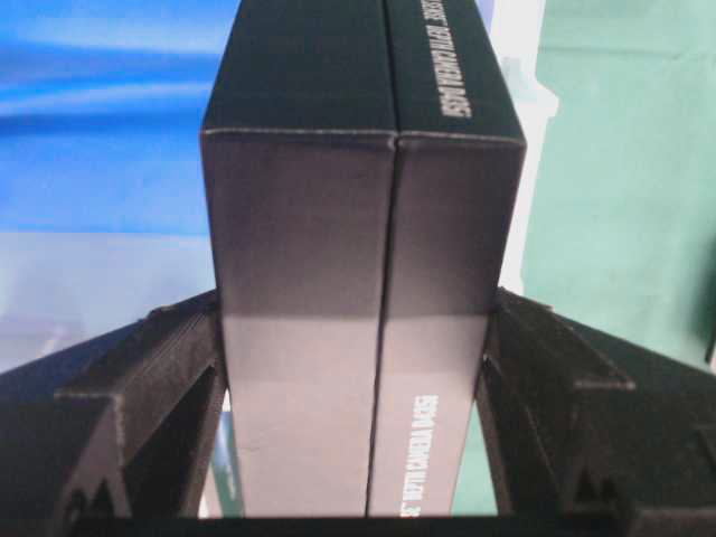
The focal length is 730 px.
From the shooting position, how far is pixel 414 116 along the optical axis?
0.366ft

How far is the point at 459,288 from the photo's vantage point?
13.0cm

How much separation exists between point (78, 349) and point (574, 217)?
39.6 centimetres

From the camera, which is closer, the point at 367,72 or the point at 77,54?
the point at 367,72

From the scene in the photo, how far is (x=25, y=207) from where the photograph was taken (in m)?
0.39

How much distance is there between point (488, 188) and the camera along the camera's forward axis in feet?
0.37

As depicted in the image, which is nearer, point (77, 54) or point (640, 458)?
point (640, 458)

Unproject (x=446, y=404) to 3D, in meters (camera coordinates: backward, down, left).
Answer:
(-0.148, 0.026, -0.019)

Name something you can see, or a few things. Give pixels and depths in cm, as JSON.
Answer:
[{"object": "box", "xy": [359, 200], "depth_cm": 11.5}]

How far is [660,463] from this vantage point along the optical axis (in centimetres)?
7.9

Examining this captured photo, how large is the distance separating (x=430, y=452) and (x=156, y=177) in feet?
0.90

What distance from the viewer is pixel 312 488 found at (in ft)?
0.52

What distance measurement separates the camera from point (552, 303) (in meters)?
0.48

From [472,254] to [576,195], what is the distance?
351 mm

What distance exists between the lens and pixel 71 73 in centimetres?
35.8

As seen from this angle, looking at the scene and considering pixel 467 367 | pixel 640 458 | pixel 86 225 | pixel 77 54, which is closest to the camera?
pixel 640 458

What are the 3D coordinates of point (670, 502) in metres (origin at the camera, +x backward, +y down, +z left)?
(-0.077, 0.024, -0.034)
